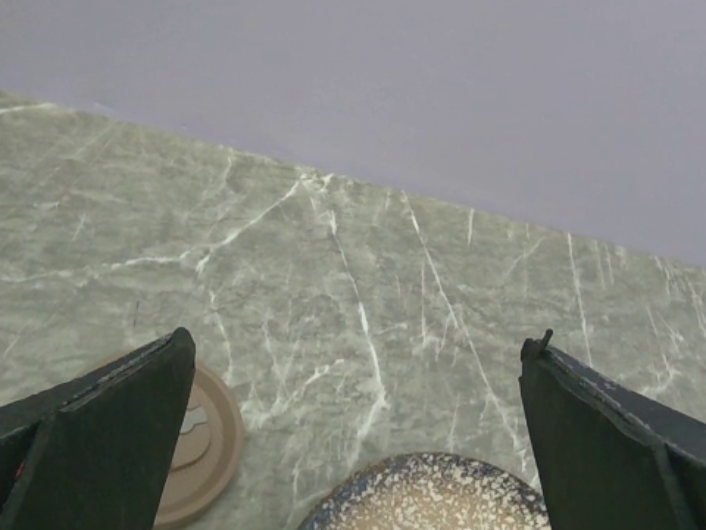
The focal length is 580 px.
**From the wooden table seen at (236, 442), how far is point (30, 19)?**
This photo doesn't show any wooden table.

**Tell me whether point (681, 433) is closer to the camera than point (391, 58).**
Yes

**Find the green marble table and give the pixel.**
(350, 262)

**Depth of point (380, 149) from the viewer?**
61.3 centimetres

